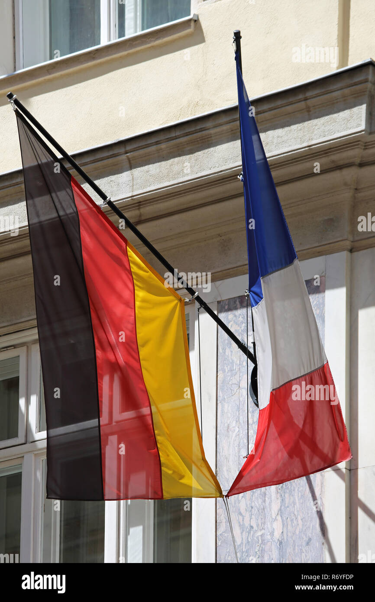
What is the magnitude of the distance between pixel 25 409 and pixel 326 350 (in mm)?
3367

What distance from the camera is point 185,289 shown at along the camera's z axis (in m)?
17.5

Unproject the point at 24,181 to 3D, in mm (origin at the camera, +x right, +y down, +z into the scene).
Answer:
(-983, -721, 16243)

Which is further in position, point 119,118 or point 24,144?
point 119,118

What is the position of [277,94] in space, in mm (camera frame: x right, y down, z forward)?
(593, -1355, 17639)

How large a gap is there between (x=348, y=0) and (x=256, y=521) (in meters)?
3.63

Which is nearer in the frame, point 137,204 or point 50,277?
point 50,277

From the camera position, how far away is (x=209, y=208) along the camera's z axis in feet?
60.6

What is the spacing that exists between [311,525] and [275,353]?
166 cm

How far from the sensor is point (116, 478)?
14839 millimetres

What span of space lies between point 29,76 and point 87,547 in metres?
4.08

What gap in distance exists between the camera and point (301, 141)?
690 inches

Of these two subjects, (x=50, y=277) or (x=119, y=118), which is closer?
(x=50, y=277)

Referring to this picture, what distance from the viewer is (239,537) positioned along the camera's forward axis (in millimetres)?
16941

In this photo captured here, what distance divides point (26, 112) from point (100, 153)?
2832mm

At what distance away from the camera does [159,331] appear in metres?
15.9

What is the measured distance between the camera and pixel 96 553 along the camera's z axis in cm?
1852

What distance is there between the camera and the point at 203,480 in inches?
593

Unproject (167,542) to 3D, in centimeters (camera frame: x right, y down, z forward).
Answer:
(-13, 162, 1795)

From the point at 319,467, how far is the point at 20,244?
5550mm

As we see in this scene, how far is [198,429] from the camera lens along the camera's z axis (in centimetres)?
1547
